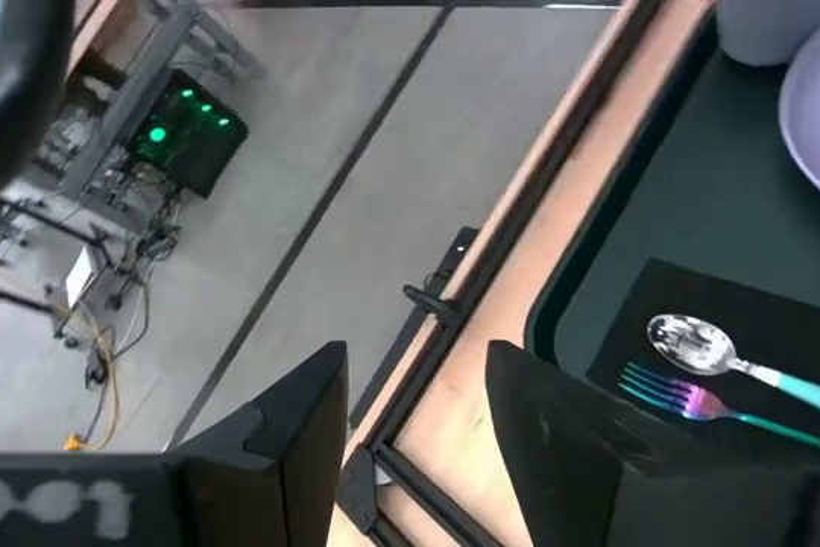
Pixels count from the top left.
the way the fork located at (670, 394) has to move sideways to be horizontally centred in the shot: left.
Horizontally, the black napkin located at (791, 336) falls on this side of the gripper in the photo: right
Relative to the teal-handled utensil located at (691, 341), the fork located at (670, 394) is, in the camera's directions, 0.020 metres to the left, 0.040 metres down and 0.005 metres back.
